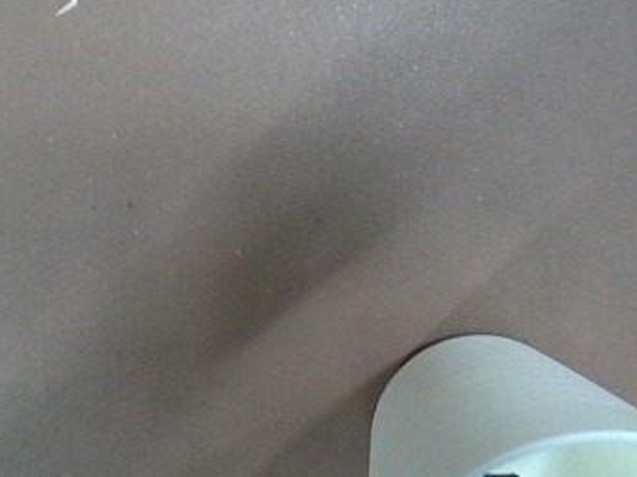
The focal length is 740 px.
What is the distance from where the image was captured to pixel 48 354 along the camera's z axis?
0.644ft

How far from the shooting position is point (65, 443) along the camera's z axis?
20.1 centimetres

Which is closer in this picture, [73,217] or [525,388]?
[525,388]

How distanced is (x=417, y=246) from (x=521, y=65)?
54 mm

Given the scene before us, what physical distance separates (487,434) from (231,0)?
11.8 cm

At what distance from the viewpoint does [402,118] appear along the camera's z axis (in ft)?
0.619

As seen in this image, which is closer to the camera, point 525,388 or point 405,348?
point 525,388

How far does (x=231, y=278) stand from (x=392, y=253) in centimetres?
4.3

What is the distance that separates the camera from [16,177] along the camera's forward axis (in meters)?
0.187

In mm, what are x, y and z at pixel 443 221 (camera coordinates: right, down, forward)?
(33, -5, 194)

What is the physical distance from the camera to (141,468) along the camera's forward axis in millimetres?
204

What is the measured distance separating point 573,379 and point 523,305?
0.034 meters

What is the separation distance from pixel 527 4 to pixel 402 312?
8.6cm

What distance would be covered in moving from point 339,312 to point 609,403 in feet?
0.242

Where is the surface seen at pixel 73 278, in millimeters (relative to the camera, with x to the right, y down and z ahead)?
(-64, 10, 193)

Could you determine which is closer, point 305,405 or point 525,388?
point 525,388

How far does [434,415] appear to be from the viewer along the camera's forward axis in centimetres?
15.6

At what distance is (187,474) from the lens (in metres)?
0.205

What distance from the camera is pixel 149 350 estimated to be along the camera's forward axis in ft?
0.648

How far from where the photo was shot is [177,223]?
0.627 ft

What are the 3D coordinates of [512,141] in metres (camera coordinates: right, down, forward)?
(0.050, -0.025, 0.191)
